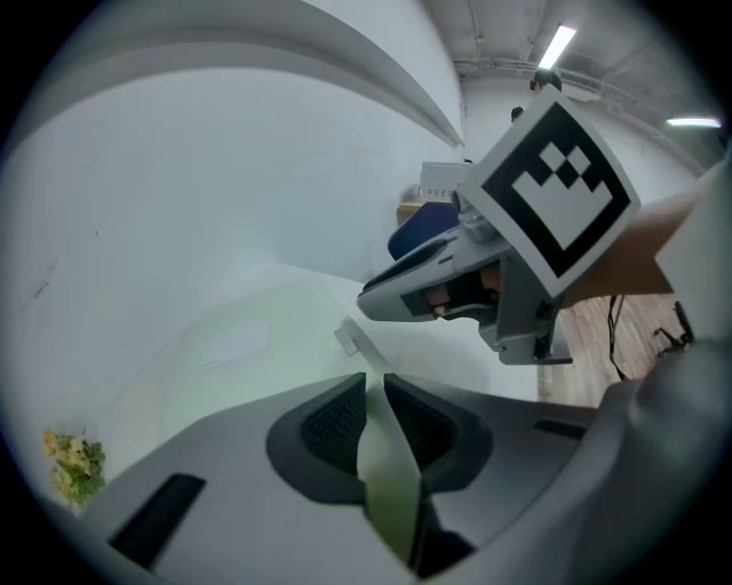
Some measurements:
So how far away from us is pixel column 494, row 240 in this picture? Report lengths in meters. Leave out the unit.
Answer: 0.07
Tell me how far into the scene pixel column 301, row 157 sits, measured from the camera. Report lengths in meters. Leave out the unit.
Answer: 0.42
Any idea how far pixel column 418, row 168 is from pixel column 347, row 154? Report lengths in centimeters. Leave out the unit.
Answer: 89
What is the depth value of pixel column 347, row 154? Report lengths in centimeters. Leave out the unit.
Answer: 56
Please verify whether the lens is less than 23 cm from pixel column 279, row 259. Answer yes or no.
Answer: No.
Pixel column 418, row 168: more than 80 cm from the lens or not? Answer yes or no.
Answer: Yes.
